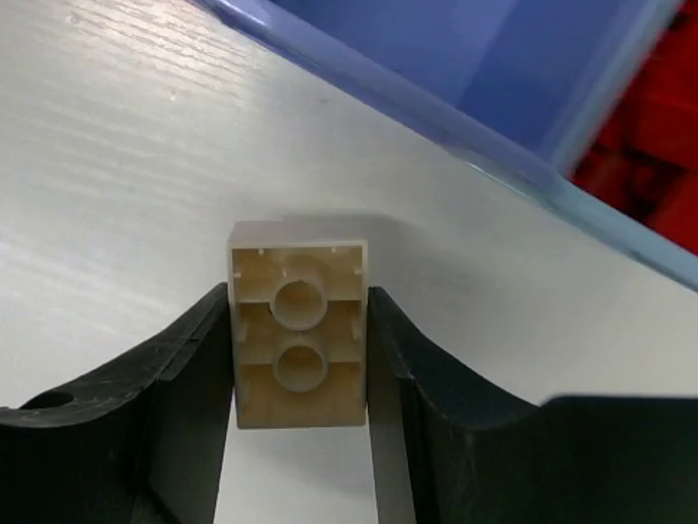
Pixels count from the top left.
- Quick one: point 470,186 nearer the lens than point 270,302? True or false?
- False
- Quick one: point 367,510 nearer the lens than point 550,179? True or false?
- False
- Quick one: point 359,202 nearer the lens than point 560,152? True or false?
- False
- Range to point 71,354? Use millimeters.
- About 179 millimeters
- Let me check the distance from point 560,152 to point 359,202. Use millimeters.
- About 79 millimeters
